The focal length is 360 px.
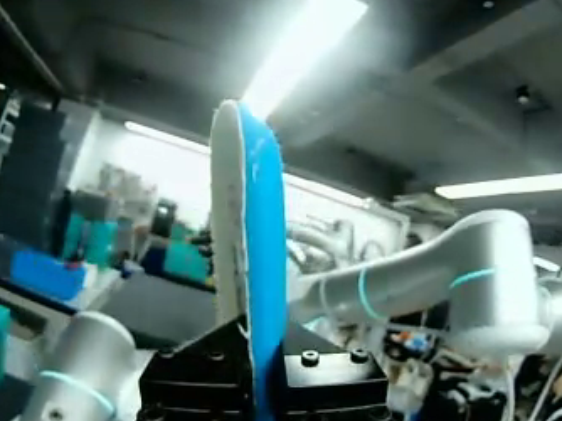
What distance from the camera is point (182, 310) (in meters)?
1.80

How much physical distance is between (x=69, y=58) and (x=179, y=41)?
159.9 cm

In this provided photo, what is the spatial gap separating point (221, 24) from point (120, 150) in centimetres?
262.7

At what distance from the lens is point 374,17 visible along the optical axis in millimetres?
2193

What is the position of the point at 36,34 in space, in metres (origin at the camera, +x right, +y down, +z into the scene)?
(-2.763, -1.974, 2.960)

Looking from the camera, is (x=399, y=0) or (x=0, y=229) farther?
(x=399, y=0)

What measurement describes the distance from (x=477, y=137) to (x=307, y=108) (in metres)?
1.77

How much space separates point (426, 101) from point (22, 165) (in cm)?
310.1

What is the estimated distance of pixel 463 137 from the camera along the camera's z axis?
323.5cm

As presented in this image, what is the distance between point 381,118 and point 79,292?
10.389 feet

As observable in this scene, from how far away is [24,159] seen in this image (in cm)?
142.9

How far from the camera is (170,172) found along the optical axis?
180.50 inches

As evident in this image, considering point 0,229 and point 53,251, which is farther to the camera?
point 53,251

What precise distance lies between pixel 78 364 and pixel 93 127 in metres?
5.01

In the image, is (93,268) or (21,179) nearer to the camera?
(21,179)

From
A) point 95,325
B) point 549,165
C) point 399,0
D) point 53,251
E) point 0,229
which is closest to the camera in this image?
point 95,325

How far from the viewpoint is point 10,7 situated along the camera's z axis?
2.38 metres

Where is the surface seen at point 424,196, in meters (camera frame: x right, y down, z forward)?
(1.964, -0.179, 4.583)

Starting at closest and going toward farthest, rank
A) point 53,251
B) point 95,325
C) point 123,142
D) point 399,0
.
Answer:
1. point 95,325
2. point 53,251
3. point 399,0
4. point 123,142

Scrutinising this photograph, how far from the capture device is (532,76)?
209.1 cm

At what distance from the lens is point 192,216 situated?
451.6cm

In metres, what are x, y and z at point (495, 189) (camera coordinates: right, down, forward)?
(2.431, -0.209, 3.503)

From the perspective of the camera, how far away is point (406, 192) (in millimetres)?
4837
